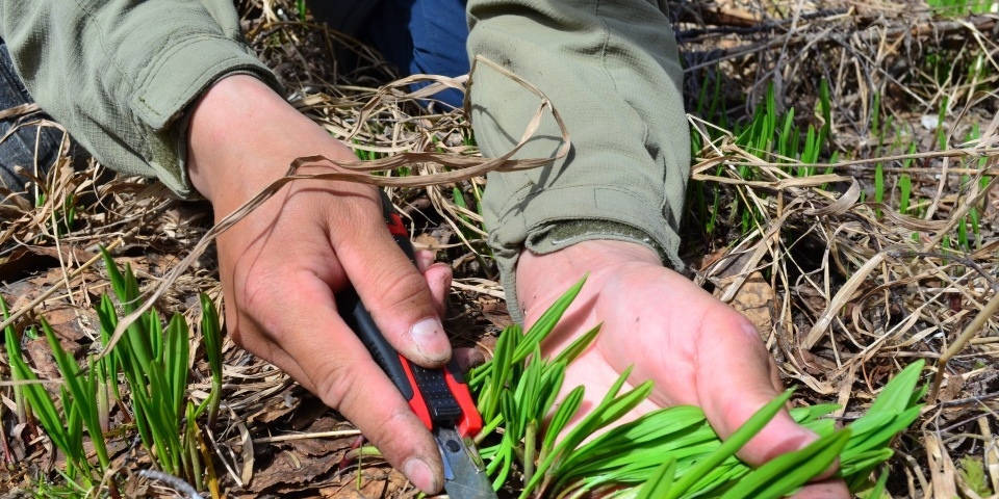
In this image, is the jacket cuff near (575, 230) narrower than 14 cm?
Yes
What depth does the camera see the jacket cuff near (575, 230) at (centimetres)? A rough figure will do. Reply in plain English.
As far as I can tell, the jacket cuff near (575, 230) is 57 cm from the camera.
